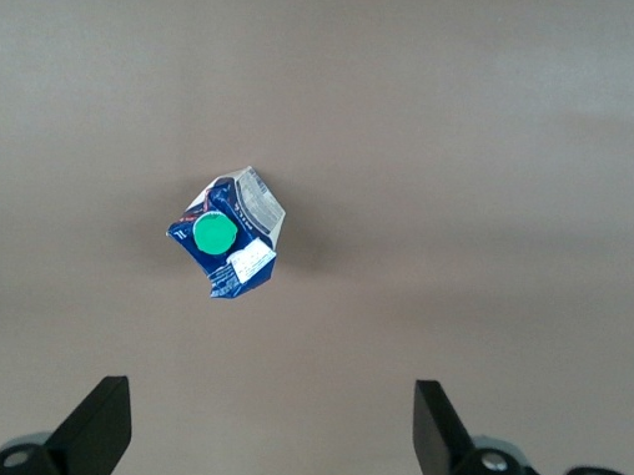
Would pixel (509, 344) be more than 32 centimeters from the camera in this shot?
Yes

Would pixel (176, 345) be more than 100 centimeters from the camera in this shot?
No

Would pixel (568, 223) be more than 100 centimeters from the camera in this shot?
No

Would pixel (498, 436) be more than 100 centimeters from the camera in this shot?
No

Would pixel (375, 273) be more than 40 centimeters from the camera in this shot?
Yes

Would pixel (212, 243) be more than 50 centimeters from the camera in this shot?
No

